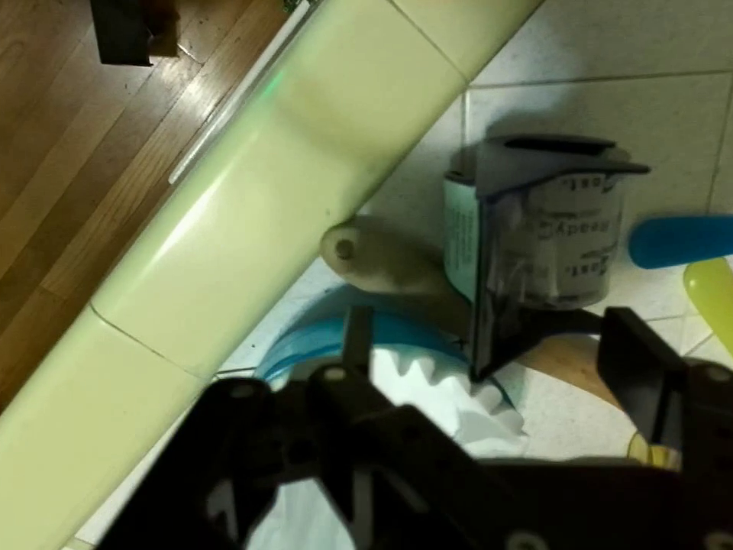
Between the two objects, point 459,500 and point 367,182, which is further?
point 367,182

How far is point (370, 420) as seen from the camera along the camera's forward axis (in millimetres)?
97

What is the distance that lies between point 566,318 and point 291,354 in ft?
0.318

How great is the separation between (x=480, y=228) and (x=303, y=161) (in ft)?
0.261

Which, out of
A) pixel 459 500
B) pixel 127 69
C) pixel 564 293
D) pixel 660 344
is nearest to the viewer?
pixel 459 500

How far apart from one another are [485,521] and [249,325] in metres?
0.168

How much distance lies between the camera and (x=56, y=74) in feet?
3.382

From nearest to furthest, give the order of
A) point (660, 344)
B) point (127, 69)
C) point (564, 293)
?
point (660, 344) → point (564, 293) → point (127, 69)

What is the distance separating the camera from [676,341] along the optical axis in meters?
0.263

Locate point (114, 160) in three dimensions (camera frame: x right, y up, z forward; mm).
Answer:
(-491, 222, 1108)

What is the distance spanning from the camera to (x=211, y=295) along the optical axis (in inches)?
8.60

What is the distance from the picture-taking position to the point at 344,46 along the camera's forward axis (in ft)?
0.618

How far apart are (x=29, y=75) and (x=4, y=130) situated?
116 millimetres

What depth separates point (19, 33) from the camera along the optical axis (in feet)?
3.272

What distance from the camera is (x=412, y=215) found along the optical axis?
0.221 metres

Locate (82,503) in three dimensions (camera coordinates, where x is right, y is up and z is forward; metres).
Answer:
(-0.125, -0.100, 0.250)

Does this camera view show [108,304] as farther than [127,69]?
No

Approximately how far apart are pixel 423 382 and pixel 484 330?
3.5 cm

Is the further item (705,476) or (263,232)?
(263,232)

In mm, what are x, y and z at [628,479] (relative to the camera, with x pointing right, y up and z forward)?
(43, -34, 91)

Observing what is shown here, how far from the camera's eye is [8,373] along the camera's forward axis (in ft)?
4.131

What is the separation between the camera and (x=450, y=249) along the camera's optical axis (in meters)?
0.205

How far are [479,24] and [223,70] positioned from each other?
97.6 centimetres
